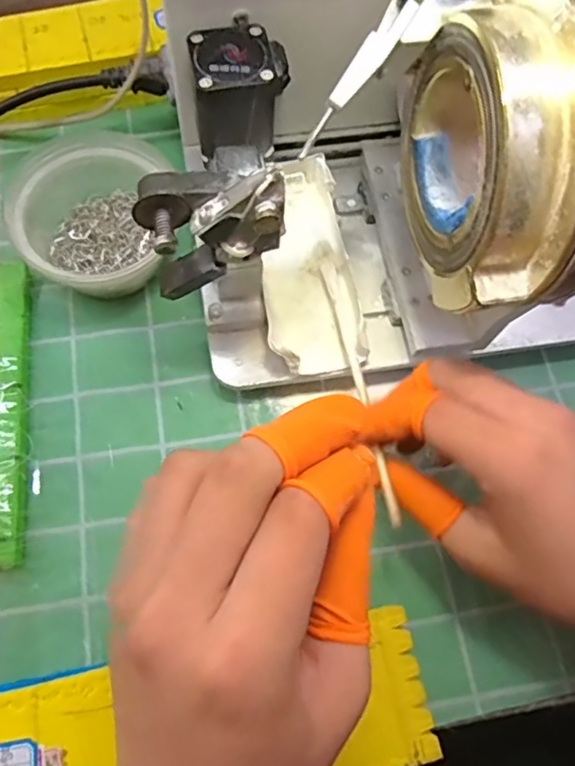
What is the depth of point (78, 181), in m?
0.326
